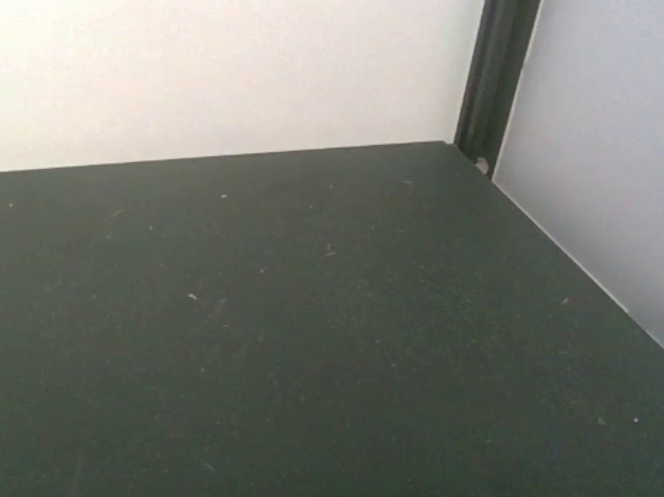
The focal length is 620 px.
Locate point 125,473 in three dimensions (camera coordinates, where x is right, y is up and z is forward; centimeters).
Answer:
(-8.1, -8.9, 23.3)

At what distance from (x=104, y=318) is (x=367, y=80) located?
0.303 m

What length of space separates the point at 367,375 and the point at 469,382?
47 millimetres

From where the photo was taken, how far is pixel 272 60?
47.4 cm

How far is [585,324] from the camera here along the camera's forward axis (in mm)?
342

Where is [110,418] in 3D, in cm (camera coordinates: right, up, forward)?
(-9.6, -7.3, 25.4)

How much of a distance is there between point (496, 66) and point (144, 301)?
34.5cm

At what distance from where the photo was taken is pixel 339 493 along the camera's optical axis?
0.238 meters

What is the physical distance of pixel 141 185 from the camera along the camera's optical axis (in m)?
0.425

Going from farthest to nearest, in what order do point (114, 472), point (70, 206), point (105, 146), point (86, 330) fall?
point (105, 146) > point (70, 206) > point (86, 330) > point (114, 472)

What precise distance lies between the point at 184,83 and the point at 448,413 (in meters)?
0.317

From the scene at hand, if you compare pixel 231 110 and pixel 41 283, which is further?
pixel 231 110

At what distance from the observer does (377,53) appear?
49.8 centimetres

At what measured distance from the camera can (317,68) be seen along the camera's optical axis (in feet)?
1.607

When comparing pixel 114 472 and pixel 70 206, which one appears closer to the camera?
pixel 114 472

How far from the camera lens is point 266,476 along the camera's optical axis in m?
0.240

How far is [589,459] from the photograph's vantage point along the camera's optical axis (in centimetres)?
26.6

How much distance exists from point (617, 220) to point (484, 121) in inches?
5.89

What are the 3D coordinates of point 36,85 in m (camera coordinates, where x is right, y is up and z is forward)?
(-0.217, 0.120, 0.428)

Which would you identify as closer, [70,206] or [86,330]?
[86,330]

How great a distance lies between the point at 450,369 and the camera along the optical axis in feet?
0.989

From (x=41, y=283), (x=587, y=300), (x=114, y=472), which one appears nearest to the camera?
(x=114, y=472)

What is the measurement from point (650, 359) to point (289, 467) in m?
0.191
